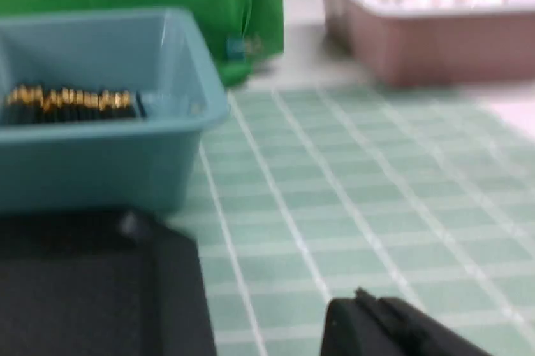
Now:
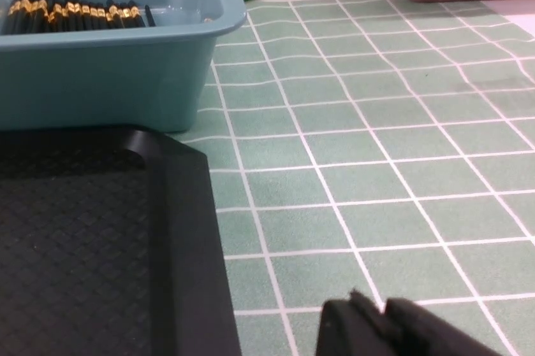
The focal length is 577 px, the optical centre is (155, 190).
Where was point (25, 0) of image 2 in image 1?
[22, 90]
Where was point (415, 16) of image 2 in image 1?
[391, 104]
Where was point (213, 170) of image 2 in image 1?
[203, 252]
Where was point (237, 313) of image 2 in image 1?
out of view
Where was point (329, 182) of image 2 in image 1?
[317, 262]
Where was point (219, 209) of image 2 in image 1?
[209, 290]
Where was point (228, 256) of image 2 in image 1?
[218, 333]
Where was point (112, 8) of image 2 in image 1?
[104, 96]
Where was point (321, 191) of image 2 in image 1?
[309, 269]
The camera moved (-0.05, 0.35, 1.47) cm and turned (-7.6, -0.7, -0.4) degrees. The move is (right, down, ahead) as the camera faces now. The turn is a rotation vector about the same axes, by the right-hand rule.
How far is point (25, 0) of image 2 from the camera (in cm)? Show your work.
Same point in image 1: (22, 90)
Lens distortion: small
Corrected for the turn = (22, 90) rotated by (7.6, 0.7, 0.4) degrees = (26, 8)
Disparity in y = 8 - 0 = 8 px, too small to triangulate
Depth: about 57.1 cm
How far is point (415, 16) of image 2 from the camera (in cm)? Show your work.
Same point in image 1: (391, 104)
Lens distortion: small
Corrected for the turn = (391, 104) rotated by (7.6, 0.7, 0.4) degrees = (407, 25)
Disparity in y = 25 - 16 = 9 px, too small to triangulate
Depth: about 57.1 cm
